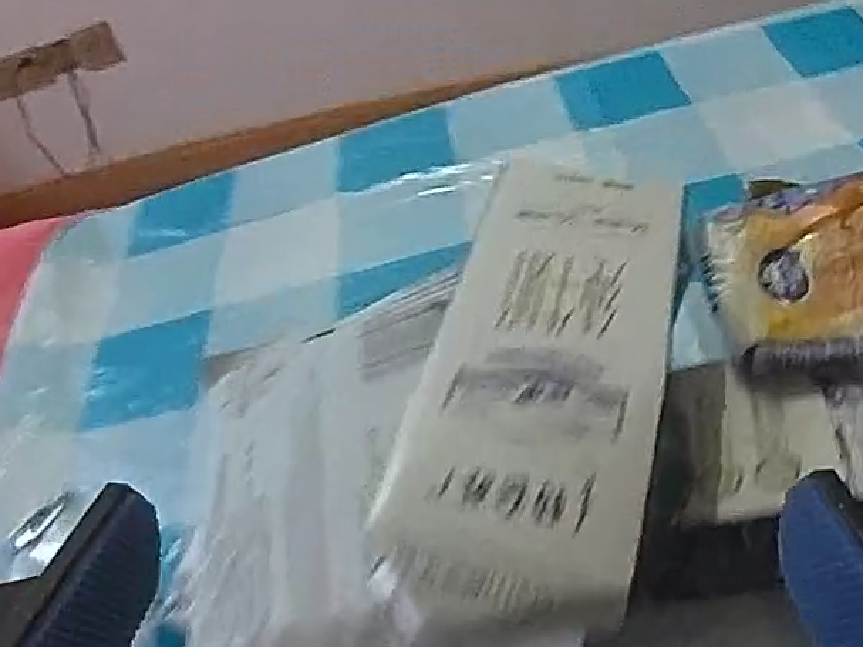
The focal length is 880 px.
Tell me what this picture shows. A gripper with two dark blue fingers is over a table with a blue and white checked cover, where several packaged items are lying.
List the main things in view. Checked tablecloth, pale printed package, whitish plastic packaging, yellow-orange packet, gripper fingers
From the camera's point of view, is the yellow snack pack at 852,277 or the object at 326,563 farther away? the yellow snack pack
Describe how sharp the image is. Blurry, with visible motion blur
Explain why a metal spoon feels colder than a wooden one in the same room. Metal conducts heat away from your hand faster than wood does.
Determine the physical width of the white carton at 539,405. 2.1 inches
From where this photo was taken, how far away is the white carton at 539,405? 7.2 inches
